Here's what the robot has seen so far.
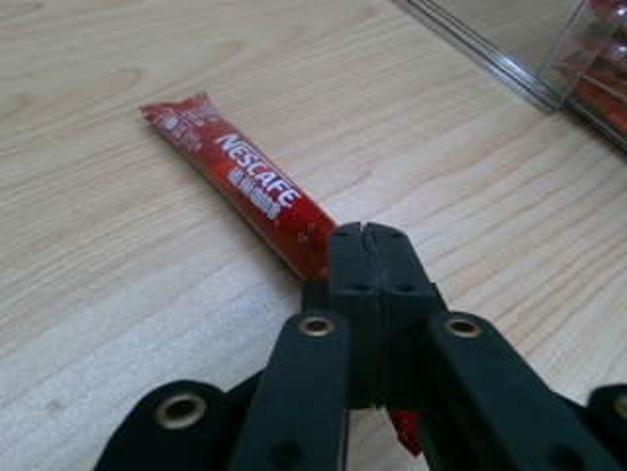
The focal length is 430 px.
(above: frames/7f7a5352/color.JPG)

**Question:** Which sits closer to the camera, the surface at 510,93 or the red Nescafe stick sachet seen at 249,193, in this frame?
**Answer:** red Nescafe stick sachet seen at 249,193

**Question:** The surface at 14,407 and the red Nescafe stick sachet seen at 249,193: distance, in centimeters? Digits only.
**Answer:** 7.6

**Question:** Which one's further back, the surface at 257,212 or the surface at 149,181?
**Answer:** surface at 149,181

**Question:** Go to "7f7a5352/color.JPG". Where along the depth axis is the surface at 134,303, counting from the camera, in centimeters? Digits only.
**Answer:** 11.9

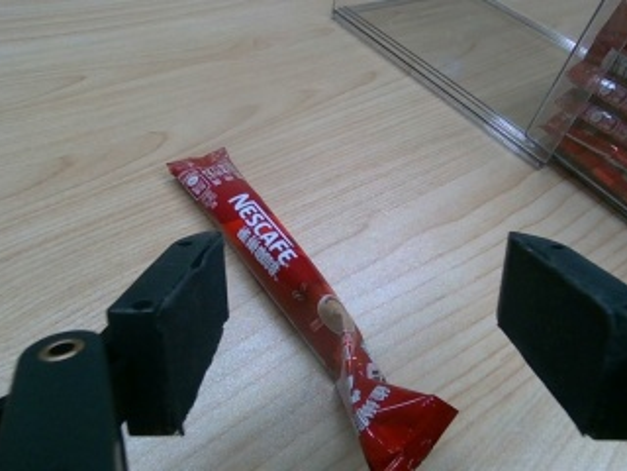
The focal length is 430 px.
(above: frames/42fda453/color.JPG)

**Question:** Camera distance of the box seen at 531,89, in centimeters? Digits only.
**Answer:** 26.4

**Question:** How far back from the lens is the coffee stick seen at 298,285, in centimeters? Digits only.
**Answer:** 13.6

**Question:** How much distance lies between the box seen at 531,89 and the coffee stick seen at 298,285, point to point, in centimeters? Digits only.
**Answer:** 21.9

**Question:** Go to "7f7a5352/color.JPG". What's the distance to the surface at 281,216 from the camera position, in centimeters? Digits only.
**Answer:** 10.9

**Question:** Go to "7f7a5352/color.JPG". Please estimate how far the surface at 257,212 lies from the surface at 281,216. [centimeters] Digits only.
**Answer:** 0.8

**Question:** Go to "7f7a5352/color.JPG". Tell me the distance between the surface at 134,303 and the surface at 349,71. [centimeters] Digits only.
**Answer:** 14.1

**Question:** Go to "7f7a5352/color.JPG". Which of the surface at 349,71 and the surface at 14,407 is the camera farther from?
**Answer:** surface at 349,71

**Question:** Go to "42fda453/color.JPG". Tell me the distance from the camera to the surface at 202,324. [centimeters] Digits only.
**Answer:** 8.5

